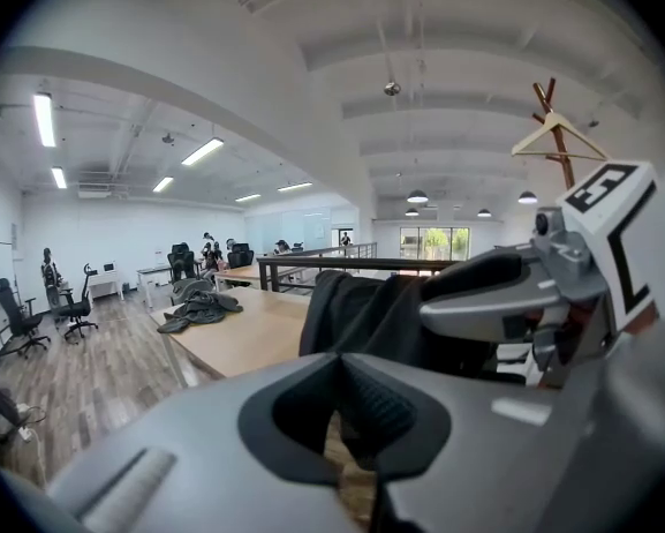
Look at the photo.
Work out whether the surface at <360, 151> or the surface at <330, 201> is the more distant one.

The surface at <330, 201>

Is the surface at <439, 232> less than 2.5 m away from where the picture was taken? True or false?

False

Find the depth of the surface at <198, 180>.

4.84 m

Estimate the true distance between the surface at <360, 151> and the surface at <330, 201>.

1.94 m

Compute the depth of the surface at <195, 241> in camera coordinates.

5.25 m

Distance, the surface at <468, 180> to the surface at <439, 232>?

2.19 m

